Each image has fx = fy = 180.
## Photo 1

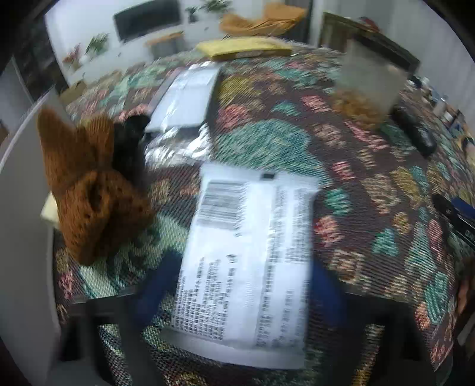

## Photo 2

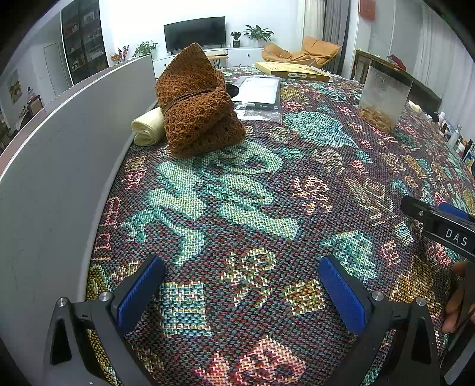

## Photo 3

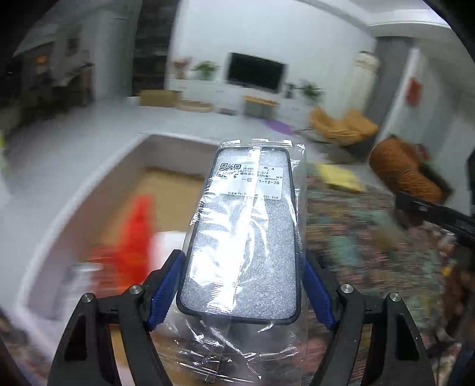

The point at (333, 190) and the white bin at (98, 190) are 65 cm apart.
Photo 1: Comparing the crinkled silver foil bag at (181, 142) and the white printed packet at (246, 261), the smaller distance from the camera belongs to the white printed packet.
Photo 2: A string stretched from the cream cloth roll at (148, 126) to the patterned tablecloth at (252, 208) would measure 14 cm.
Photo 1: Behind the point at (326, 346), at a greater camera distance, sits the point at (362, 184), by 6 cm.
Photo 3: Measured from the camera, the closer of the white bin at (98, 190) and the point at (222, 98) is the white bin at (98, 190).
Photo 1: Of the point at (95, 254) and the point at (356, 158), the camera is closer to the point at (95, 254).
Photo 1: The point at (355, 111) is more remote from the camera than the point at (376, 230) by 5 cm.
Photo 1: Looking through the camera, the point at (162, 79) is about 23 cm away.
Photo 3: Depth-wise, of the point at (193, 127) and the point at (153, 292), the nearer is the point at (153, 292).
